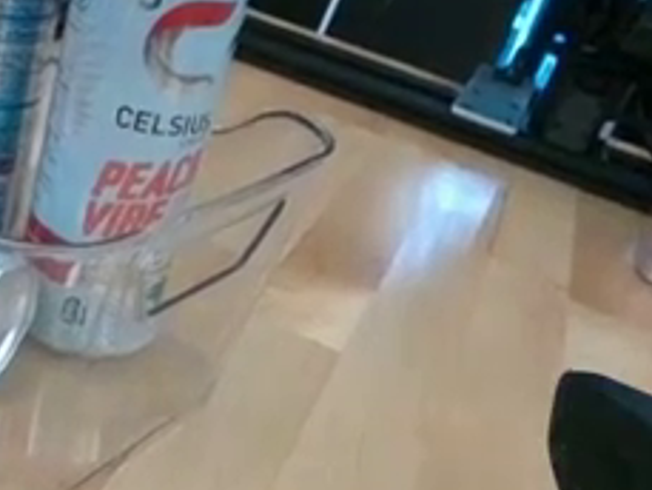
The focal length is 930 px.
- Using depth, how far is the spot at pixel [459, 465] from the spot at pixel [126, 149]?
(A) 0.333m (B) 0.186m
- B
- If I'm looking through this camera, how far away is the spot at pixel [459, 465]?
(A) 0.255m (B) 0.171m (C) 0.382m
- C
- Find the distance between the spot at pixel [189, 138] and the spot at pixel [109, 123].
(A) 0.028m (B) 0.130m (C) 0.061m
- A
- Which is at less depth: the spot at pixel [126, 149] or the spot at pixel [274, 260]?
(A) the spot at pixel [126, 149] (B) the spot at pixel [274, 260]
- A
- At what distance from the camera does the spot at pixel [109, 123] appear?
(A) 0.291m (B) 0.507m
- A
